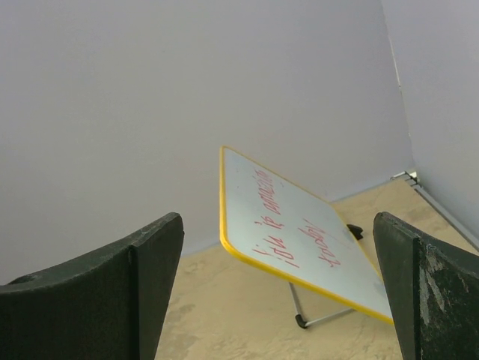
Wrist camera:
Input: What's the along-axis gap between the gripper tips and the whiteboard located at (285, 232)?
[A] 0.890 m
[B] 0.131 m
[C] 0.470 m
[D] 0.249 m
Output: B
